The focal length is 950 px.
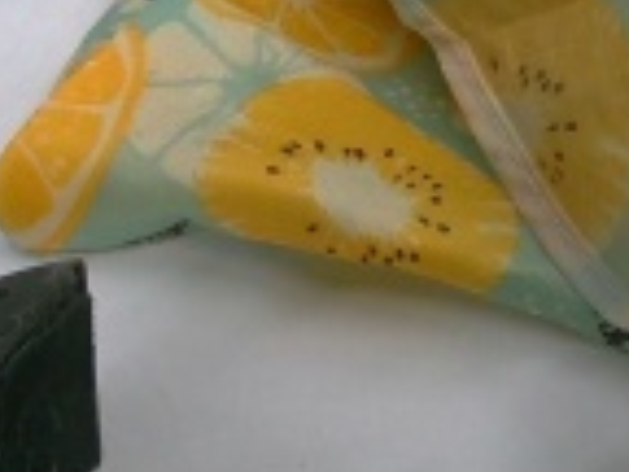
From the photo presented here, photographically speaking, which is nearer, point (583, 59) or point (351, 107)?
point (583, 59)

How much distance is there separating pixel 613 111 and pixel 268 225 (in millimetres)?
54

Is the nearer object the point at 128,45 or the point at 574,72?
the point at 574,72

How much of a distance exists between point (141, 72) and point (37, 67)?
0.127 ft

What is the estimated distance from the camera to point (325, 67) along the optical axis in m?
0.16

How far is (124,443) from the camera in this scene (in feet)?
0.50

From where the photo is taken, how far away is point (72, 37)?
7.47 inches

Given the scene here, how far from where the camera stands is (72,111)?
156 millimetres

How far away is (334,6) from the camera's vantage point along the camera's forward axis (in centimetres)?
18.2

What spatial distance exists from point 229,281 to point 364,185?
34 millimetres

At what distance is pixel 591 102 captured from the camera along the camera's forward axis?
130mm

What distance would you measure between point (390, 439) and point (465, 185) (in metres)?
0.04

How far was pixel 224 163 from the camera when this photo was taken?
14.6 centimetres

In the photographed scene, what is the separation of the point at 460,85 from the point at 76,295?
0.08m

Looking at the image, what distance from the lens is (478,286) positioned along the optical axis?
0.473 ft

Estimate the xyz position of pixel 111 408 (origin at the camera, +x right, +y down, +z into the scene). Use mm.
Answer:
(-32, 28, 155)

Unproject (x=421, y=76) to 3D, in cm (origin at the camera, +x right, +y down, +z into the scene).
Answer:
(2.0, -2.9, 17.0)

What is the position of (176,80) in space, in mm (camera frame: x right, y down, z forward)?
(-22, -25, 156)

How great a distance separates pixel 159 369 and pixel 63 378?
67 millimetres

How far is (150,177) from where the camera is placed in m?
0.15
